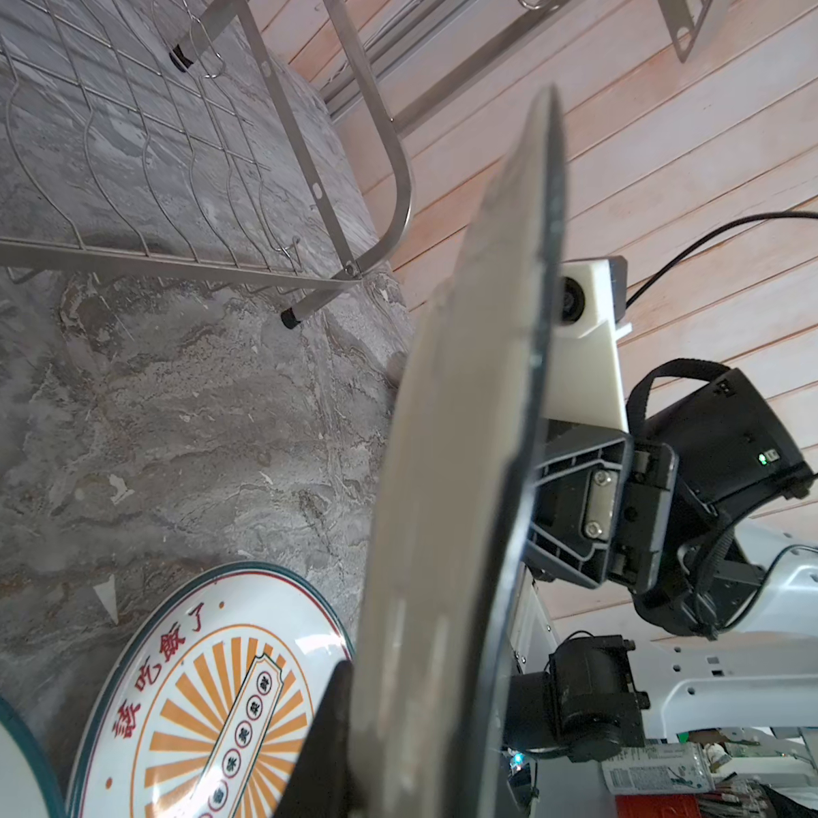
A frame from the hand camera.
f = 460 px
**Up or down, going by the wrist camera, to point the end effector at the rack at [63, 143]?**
Up

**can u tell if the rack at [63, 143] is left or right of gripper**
Left

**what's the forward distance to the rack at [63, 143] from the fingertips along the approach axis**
Around 24.1 cm

